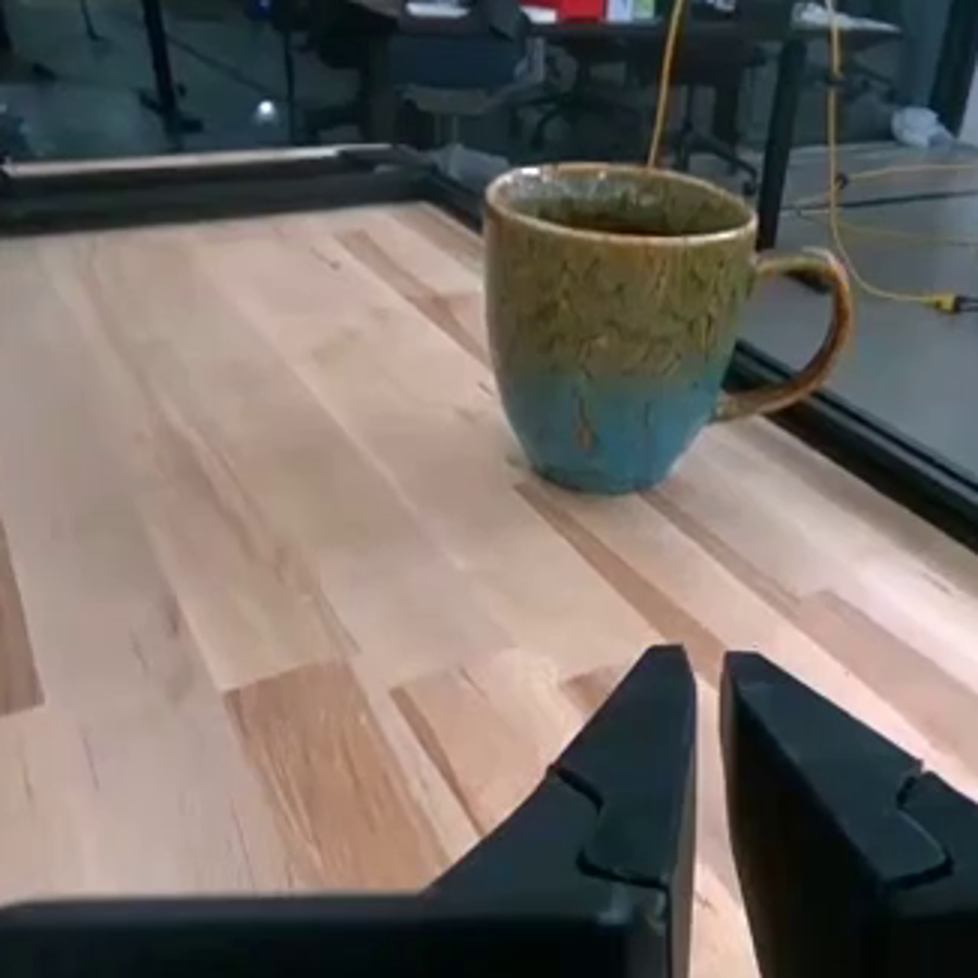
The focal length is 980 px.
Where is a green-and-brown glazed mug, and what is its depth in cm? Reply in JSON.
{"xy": [625, 265], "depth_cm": 33.1}
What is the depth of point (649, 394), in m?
0.36
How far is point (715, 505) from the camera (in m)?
0.41
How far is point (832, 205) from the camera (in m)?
3.77
